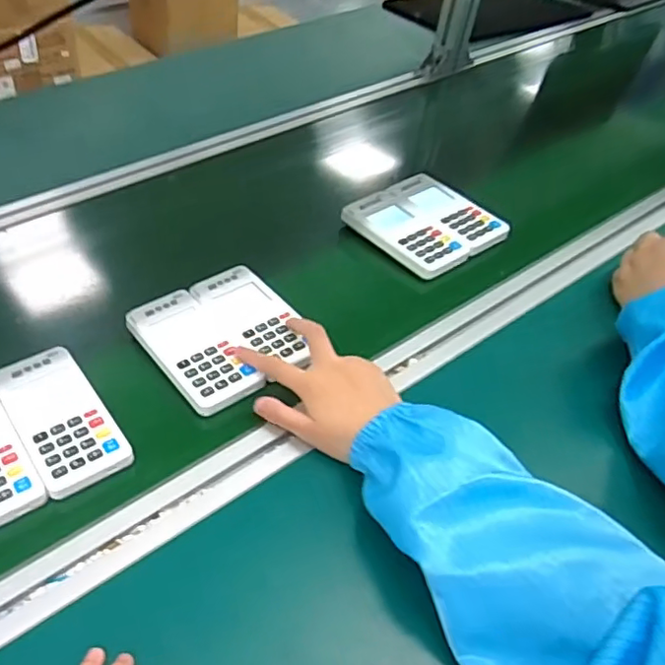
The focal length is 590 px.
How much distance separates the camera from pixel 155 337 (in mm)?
521

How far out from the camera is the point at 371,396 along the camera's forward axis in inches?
18.42

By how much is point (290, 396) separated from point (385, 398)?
79mm

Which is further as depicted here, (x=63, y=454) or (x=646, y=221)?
(x=646, y=221)

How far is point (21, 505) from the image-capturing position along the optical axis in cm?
38.8

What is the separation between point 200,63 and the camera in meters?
1.154

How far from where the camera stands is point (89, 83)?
1.079 m

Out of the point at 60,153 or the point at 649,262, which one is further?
the point at 60,153

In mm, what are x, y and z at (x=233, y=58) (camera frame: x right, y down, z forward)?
(-198, -518, 1171)

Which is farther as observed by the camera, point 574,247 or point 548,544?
point 574,247

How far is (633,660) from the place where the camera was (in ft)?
1.058

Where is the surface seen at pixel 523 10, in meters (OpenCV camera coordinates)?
(0.362, -0.632, 1.335)

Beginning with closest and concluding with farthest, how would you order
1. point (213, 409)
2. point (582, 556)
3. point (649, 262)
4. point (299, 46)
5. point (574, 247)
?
point (582, 556), point (213, 409), point (649, 262), point (574, 247), point (299, 46)

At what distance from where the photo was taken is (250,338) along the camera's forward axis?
0.538 m

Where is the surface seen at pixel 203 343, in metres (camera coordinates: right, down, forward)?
(-0.119, 0.011, 0.525)

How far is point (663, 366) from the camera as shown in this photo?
1.719ft

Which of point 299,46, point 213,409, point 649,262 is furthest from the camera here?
point 299,46

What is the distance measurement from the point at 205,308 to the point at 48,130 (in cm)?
72.9

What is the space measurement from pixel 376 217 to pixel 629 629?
475 millimetres

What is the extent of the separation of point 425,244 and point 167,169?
1.162ft

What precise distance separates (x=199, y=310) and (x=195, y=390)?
0.096 meters

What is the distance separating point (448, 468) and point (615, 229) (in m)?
0.482

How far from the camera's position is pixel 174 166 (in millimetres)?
782
